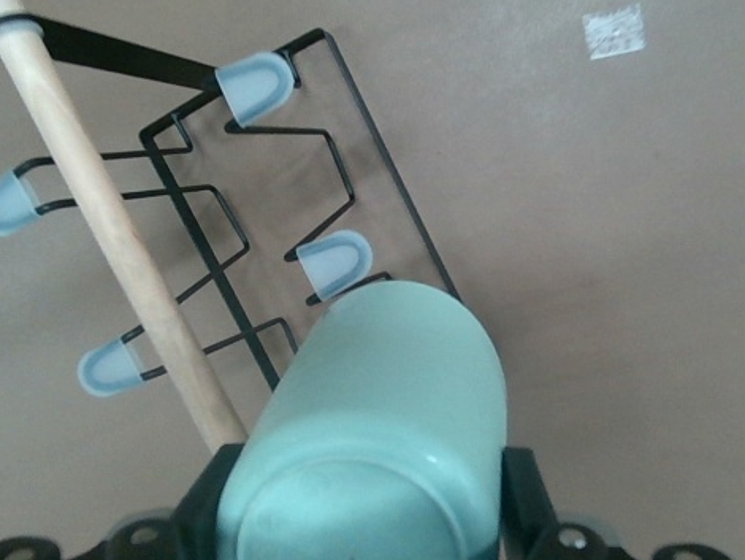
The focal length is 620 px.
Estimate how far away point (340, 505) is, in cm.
12.5
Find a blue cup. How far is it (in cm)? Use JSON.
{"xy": [359, 514], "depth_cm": 12.5}
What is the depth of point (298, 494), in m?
0.125
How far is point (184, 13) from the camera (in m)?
0.363
